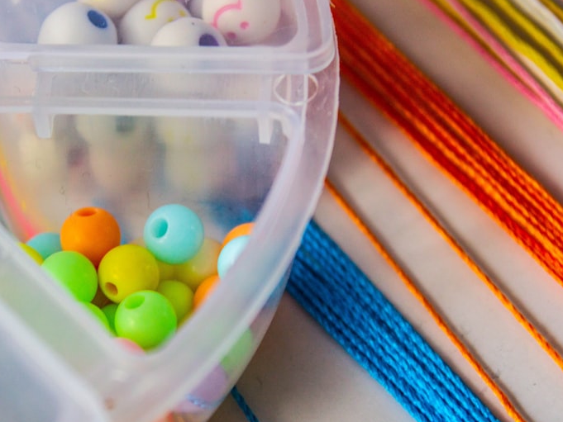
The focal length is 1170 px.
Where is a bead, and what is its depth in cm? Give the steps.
Location: (78, 26)
Endpoints: (40, 26), (116, 30)
Span in pixels = sqrt((116 - 40)^2 + (30 - 26)^2) = 76 px
Physical span ≈ 1.0 cm
Distance from the camera = focal length * physical span / span in pixels = 1170 * 1.0 / 76 = 15.4 cm
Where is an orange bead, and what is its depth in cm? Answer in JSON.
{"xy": [90, 233], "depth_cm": 15.4}
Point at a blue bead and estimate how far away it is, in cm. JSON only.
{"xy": [174, 234], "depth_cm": 15.2}
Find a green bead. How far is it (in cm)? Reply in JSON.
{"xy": [145, 319], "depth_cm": 14.2}
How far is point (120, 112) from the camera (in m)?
0.149
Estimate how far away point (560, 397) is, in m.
0.156
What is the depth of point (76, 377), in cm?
12.3
